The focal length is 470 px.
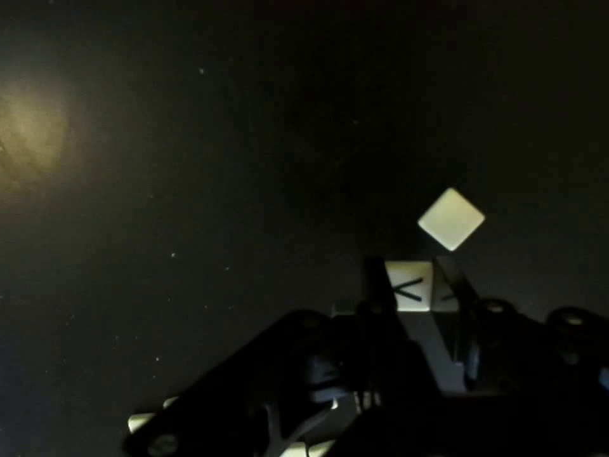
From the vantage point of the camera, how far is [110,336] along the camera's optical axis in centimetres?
20.4

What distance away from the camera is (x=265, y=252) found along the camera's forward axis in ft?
0.62

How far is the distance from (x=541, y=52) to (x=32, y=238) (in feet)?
0.67

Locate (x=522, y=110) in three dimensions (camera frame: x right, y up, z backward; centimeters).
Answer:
(8.0, 4.3, -16.7)

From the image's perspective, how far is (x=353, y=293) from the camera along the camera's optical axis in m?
0.19

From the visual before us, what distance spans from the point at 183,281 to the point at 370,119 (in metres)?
0.10

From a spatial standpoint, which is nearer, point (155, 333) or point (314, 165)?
point (314, 165)

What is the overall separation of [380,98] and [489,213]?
6.3cm

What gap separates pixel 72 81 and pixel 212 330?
0.360 feet

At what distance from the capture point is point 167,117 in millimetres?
172

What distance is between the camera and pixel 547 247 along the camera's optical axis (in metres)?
0.18

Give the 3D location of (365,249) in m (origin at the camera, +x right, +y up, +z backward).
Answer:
(0.025, -0.009, -0.187)

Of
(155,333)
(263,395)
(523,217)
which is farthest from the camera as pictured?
(155,333)

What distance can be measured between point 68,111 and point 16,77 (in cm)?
2.0

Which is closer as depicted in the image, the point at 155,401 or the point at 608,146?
the point at 608,146

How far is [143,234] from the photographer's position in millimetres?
188

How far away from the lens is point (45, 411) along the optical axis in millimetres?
219

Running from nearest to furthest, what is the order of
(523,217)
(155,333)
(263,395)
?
(263,395)
(523,217)
(155,333)

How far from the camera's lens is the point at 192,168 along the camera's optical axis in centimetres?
17.8

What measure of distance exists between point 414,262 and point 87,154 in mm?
129

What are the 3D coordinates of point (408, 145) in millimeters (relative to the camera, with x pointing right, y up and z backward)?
(39, 31, -173)

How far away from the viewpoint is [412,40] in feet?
0.53

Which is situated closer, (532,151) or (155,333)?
(532,151)
